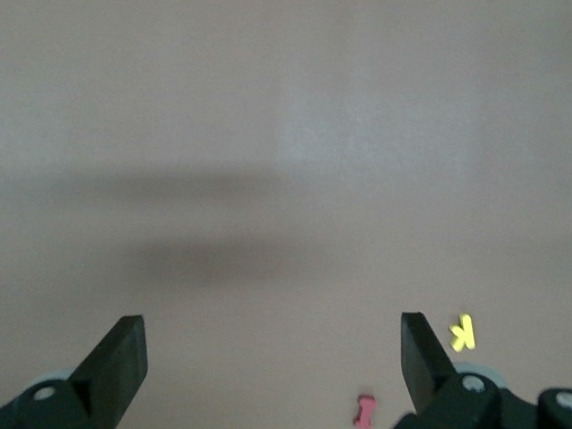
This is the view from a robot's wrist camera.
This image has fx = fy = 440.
The forward offset of the red letter at pixel (364, 410) from the gripper's fingertips along the gripper's axis is twenty-three centimetres.
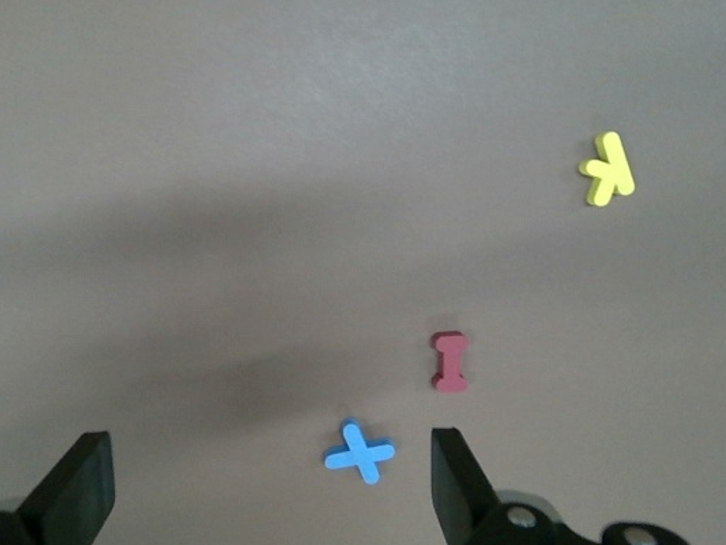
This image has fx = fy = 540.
The forward offset of the red letter at pixel (450, 363) from the gripper's fingertips along the gripper's axis is twelve centimetres.
